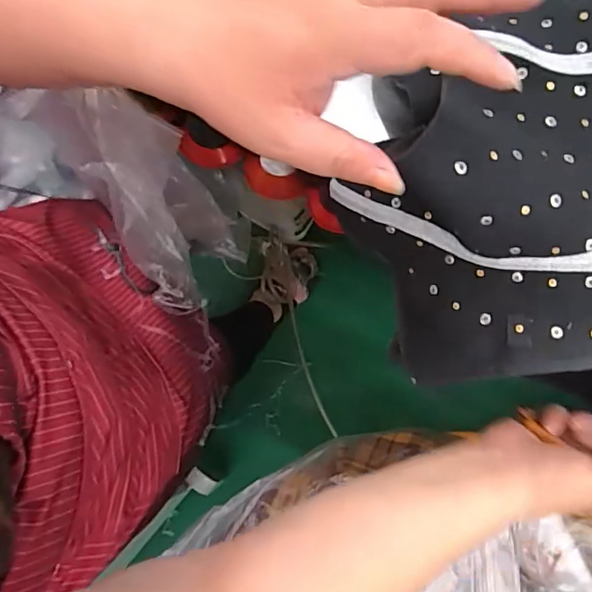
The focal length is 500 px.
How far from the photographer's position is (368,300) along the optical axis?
3.535 feet

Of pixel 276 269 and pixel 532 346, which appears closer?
pixel 532 346

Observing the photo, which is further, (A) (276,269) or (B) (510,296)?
(A) (276,269)

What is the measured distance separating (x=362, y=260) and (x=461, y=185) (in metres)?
0.845

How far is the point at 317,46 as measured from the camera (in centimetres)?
18.5

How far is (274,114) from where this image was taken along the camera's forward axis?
0.205 m

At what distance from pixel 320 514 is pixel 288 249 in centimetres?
74.0

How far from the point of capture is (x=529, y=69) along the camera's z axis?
30.3 centimetres

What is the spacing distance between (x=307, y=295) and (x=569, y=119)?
2.498 ft

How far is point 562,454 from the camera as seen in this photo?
31.1 centimetres

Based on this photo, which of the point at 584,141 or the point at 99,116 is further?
the point at 99,116

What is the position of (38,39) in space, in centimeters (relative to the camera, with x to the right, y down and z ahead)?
(-10.5, -10.7, 22.2)

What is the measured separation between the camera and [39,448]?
344 millimetres

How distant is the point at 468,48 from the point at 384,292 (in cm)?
91.1

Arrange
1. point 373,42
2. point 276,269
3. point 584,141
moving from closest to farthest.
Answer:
point 373,42 → point 584,141 → point 276,269

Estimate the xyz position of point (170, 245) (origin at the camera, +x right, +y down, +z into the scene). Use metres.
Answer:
(-0.130, -0.055, 0.560)

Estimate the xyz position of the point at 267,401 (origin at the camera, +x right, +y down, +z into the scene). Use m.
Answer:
(-0.051, 0.216, 1.054)

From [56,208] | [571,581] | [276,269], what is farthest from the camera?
[276,269]

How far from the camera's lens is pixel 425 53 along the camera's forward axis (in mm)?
181

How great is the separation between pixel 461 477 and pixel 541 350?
97 mm

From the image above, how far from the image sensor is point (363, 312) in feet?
3.515

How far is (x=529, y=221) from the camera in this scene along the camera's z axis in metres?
0.271

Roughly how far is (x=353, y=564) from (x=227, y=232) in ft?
1.404
